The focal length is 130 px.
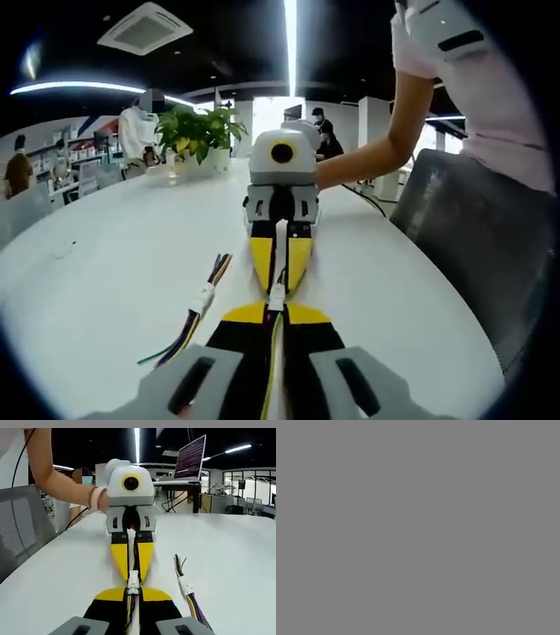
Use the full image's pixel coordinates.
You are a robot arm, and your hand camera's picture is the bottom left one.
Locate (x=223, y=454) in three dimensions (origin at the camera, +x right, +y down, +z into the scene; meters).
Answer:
(3.506, -3.051, 3.717)

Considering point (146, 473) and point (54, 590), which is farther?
point (146, 473)

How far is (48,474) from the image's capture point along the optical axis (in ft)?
0.941

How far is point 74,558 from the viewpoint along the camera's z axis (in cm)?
21.2

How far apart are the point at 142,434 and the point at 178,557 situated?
13.620ft

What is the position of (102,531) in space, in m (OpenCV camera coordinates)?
(-0.097, 0.000, 0.351)

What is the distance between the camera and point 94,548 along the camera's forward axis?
0.253 metres

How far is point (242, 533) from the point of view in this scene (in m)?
0.318

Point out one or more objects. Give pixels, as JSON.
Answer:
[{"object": "spare multicoloured cable", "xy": [188, 596]}]

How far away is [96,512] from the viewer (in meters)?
0.645

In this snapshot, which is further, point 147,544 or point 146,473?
point 146,473

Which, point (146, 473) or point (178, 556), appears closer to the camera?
point (146, 473)

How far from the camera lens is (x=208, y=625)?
85 mm

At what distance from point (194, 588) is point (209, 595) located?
0.023 meters

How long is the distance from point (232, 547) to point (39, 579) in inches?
14.84

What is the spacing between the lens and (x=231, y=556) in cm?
20.1

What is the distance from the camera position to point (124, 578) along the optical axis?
139 millimetres

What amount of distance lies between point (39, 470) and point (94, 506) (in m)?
0.219
